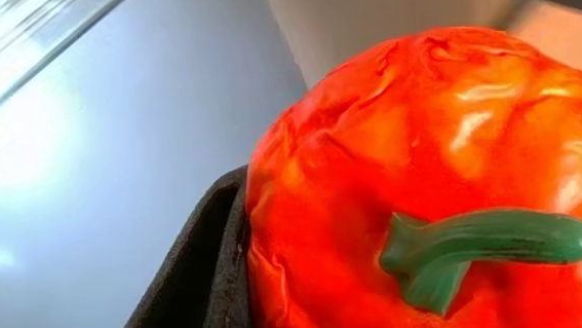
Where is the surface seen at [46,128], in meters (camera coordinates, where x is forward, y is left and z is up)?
(0.751, 0.250, 0.036)

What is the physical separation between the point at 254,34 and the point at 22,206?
1.121 feet

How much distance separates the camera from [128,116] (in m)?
0.811

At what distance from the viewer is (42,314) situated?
0.826 m

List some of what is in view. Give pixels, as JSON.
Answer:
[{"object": "green stem", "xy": [460, 264]}]

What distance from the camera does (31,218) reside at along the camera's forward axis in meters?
0.773

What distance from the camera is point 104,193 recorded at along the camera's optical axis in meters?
0.823

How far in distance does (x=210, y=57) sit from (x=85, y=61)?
15.8 centimetres

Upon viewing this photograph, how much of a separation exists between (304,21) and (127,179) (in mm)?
314

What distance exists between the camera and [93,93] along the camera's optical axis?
2.535 feet

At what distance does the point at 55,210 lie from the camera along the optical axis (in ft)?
2.594

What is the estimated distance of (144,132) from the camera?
0.830 meters

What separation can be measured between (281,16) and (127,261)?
0.372 metres

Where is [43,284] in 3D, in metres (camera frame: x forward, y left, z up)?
(0.811, 0.278, -0.139)

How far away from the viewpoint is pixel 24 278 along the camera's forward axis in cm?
79.2
